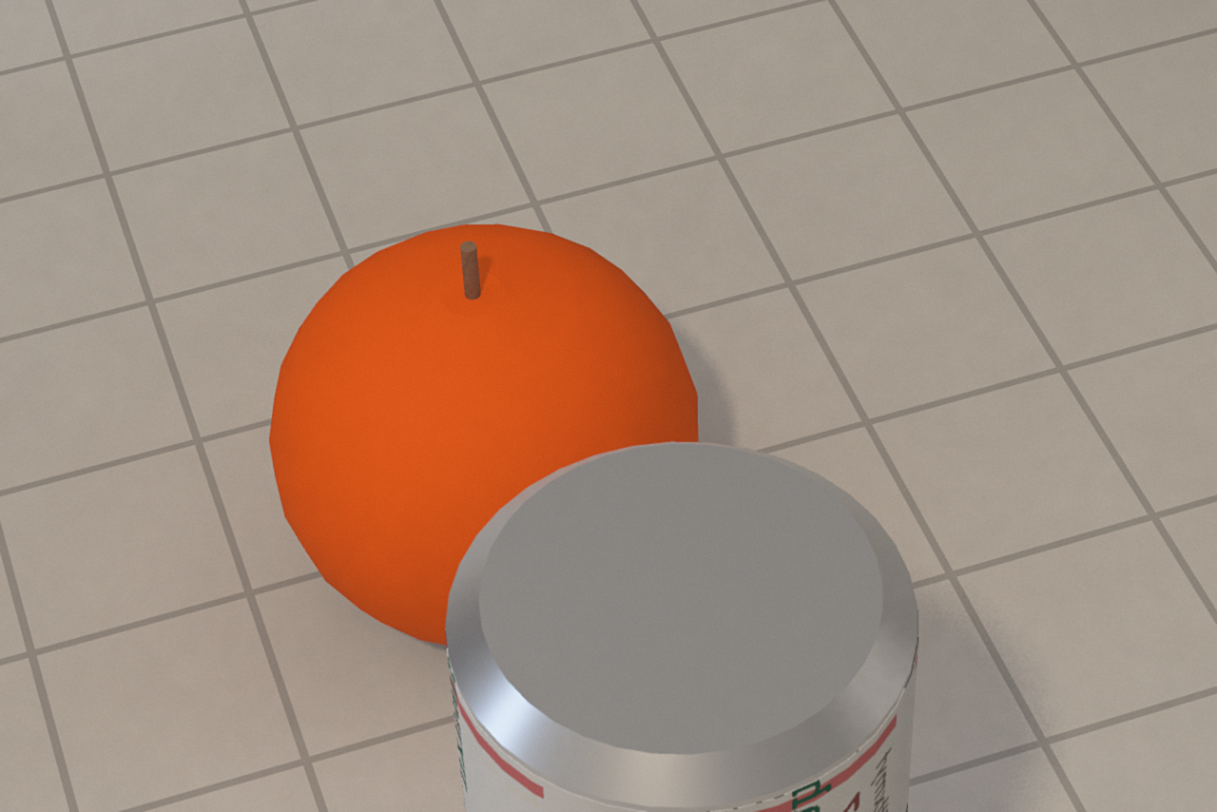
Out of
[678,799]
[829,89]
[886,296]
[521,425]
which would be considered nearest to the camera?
[678,799]

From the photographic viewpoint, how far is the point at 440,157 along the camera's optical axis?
0.591 metres

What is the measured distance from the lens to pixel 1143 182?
22.83 inches

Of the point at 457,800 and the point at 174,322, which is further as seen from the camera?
the point at 174,322

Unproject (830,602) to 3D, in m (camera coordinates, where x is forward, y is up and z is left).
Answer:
(0.338, -0.022, -0.025)

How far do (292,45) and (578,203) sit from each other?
0.249ft

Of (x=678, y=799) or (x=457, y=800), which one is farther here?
(x=457, y=800)

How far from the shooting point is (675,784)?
32.4cm

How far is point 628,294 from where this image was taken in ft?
1.591

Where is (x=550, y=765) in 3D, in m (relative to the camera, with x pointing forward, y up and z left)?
(0.328, -0.039, 0.006)

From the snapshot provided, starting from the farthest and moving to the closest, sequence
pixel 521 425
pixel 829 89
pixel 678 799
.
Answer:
pixel 829 89
pixel 521 425
pixel 678 799

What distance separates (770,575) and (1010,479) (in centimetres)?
19.5

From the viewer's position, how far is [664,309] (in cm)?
56.1

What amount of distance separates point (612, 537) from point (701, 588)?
0.041ft

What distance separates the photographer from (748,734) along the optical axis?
326mm

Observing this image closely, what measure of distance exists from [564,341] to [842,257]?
113 mm

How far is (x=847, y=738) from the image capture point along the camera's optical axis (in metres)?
0.329

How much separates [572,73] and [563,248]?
127 millimetres

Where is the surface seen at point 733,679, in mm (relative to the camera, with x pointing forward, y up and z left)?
(331, -30, -14)

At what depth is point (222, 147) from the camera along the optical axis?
1.953ft

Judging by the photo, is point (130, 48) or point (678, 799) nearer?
point (678, 799)

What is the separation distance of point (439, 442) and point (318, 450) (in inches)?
0.86

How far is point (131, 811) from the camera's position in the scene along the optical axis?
48.7cm
